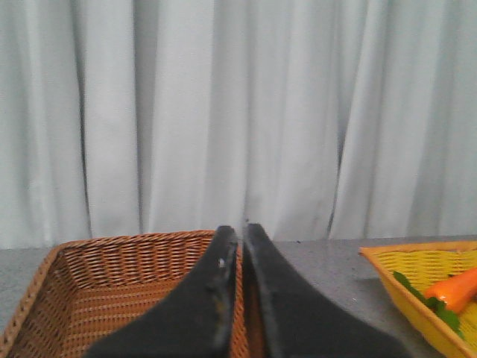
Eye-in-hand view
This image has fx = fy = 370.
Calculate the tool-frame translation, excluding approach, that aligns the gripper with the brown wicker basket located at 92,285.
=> 19.1 centimeters to the left, then 25.2 centimeters down.
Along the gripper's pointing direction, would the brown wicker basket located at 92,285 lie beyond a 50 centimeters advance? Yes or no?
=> No.
